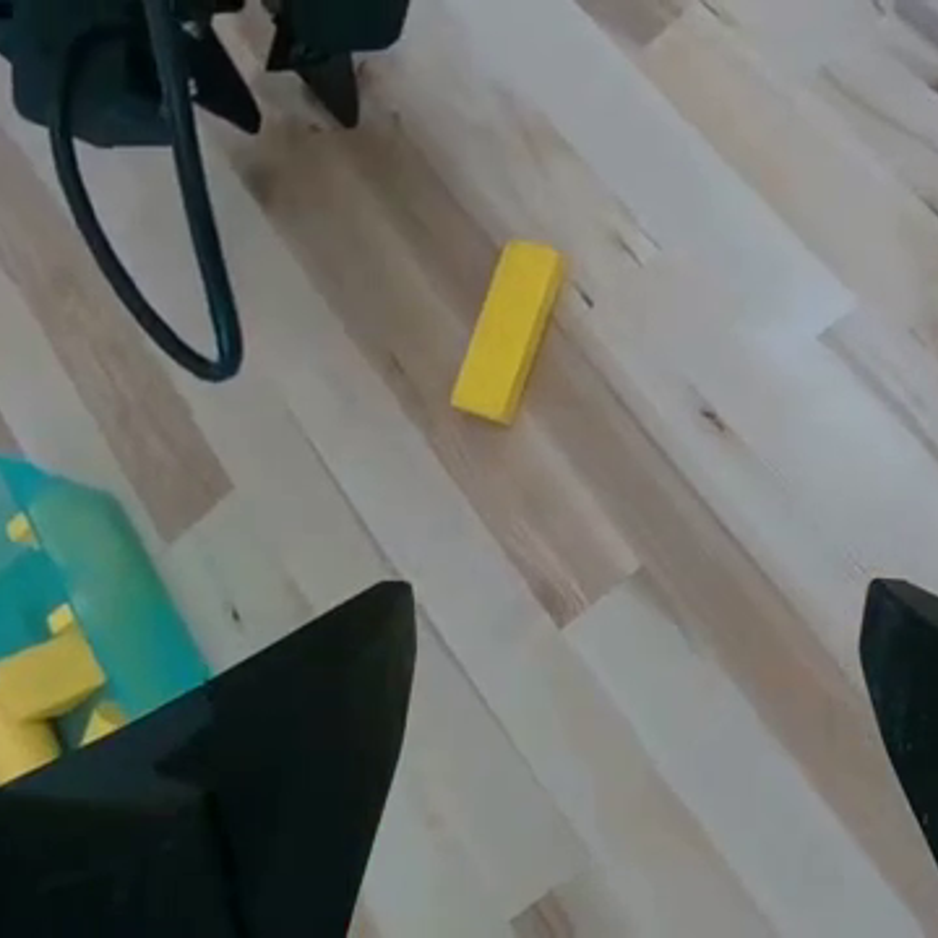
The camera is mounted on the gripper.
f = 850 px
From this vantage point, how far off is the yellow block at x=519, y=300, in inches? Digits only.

14.0

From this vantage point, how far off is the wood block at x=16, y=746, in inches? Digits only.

15.2

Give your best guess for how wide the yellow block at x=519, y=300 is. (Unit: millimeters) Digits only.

27

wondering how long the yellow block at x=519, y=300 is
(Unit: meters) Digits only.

0.076

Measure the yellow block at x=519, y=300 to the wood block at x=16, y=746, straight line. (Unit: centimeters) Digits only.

30.6

